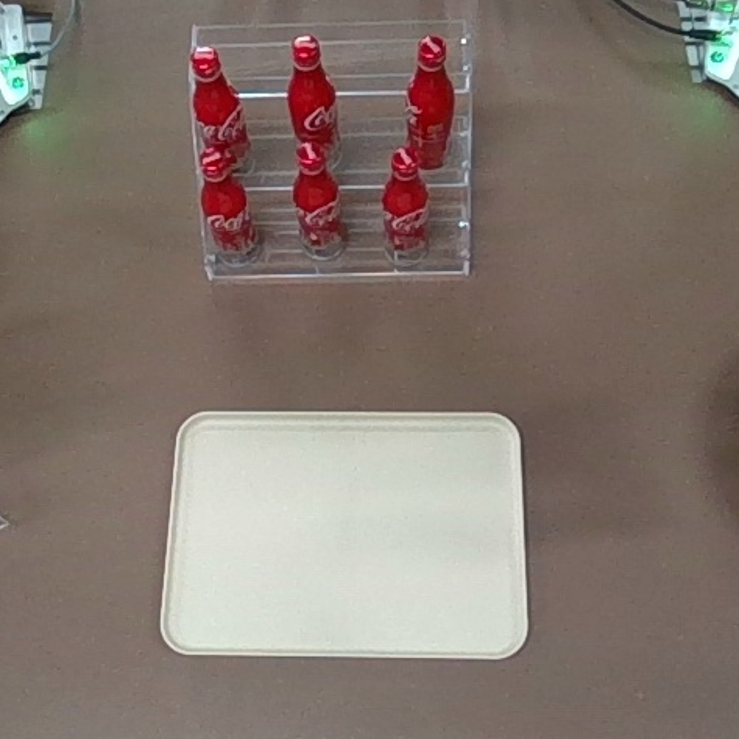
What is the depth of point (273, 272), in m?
1.199
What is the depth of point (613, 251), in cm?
119.2
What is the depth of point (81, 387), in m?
1.159
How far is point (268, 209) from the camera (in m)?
1.235
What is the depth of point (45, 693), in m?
1.031
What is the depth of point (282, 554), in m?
1.072
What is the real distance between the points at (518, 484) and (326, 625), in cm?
24.9
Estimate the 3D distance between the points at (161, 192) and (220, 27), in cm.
25.6
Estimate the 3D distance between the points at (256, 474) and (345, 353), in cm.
17.2
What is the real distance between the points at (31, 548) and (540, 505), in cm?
53.9
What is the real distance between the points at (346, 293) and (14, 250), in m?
0.405
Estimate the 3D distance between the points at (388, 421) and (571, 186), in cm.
37.1
